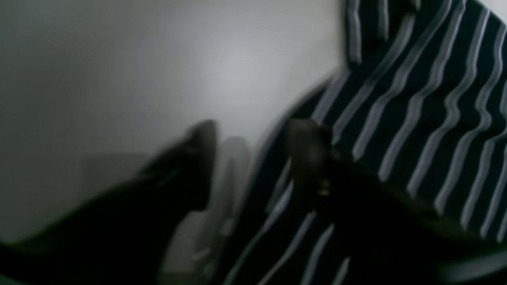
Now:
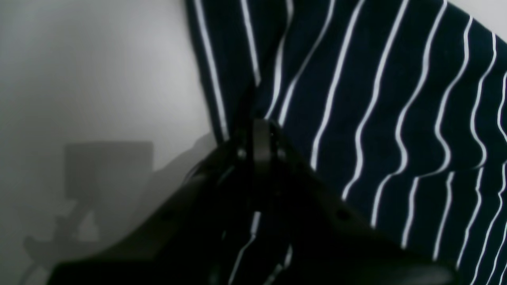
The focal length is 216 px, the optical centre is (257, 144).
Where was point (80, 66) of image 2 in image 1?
[265, 16]
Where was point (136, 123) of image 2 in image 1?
[294, 59]
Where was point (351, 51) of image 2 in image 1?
[454, 35]
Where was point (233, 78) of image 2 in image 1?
[368, 39]
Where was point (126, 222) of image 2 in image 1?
[271, 127]
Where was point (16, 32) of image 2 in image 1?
out of view
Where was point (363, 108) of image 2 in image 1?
[458, 78]
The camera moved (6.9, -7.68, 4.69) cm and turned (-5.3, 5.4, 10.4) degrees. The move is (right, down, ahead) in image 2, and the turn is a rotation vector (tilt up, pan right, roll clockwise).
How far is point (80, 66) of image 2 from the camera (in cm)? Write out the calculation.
Same point in image 1: (265, 16)
Lens distortion: small
Corrected for the turn = (265, 16) rotated by (5.3, -5.4, -10.4) degrees = (218, -11)
Shift in x = 218 - 80 = 138 px
Pixels from centre = 218 - 257 = -39 px
Depth = (focal length × move right - pixels from centre × move ahead) / shift = (216 × 6.9 - (-39) × 4.69) / 138 = (1490.4 - (-182.91)) / 138 = 1673.31 / 138 = 12.1 cm
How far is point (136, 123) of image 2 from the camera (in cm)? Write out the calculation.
Same point in image 1: (294, 59)
Lens distortion: small
Corrected for the turn = (294, 59) rotated by (5.3, -5.4, -10.4) degrees = (256, 32)
Shift in x = 256 - 136 = 120 px
Pixels from centre = 256 - 257 = -1 px
Depth = (focal length × move right - pixels from centre × move ahead) / shift = (216 × 6.9 - (-1) × 4.69) / 120 = (1490.4 - (-4.69)) / 120 = 1495.09 / 120 = 12.5 cm
